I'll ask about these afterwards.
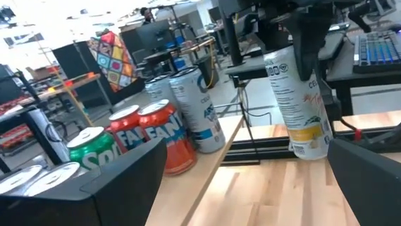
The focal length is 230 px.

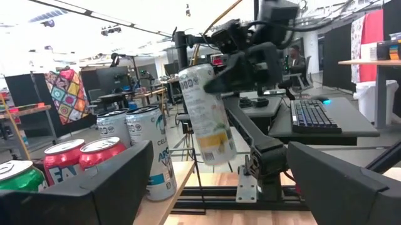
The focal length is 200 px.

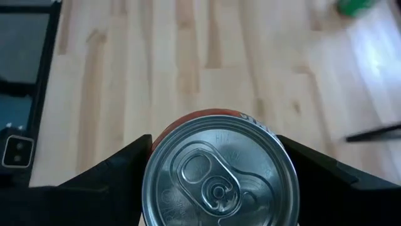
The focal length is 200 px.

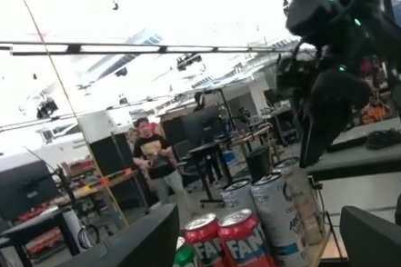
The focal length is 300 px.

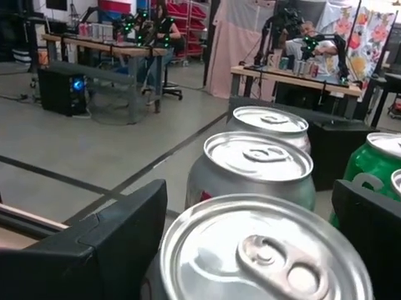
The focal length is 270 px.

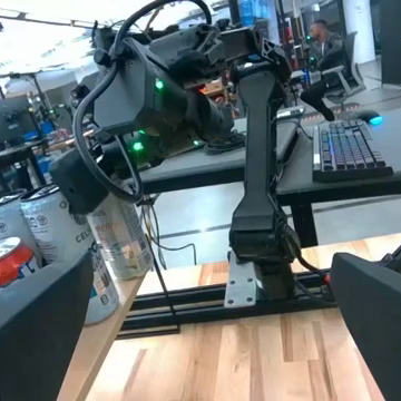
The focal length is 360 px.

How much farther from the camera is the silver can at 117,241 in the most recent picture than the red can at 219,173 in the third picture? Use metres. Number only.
0.370
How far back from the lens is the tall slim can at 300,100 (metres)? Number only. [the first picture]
0.285
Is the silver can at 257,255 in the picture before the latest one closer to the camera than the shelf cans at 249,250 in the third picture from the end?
yes
